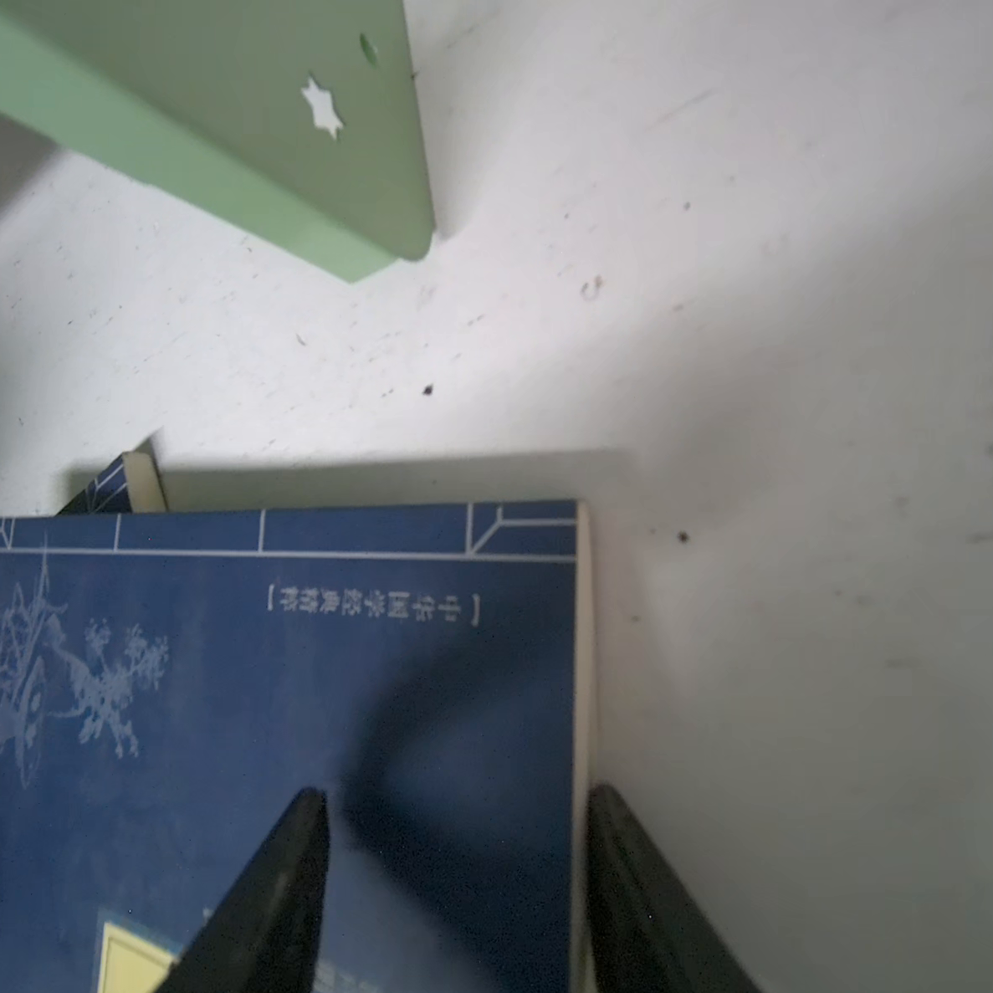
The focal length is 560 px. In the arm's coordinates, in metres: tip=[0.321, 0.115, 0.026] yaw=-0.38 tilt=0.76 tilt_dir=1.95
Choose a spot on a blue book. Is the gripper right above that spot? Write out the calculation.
Blue book: pixel (202, 663)
Spot straight below the gripper: (456, 817)
Offset right in the image: about -0.060 m
Offset up in the image: about 0.017 m
Image right, in the arm's axes = (cos(yaw), sin(yaw)) = (cos(-0.38), sin(-0.38)) = (0.929, -0.371)
Image up, in the arm's axes = (-sin(yaw), cos(yaw)) = (0.371, 0.929)
Move = offset right * image right + offset up * image up = -0.060 * (0.929, -0.371) + 0.017 * (0.371, 0.929) = (-0.049, 0.038) m
Target = tip + move = (0.321, 0.115) + (-0.049, 0.038) = (0.272, 0.153) m
Length of the move = sqrt((-0.049)^2 + 0.038^2) = 0.062 m
Lined up (within 0.02 m)? 0.062 >= 0.02, so no
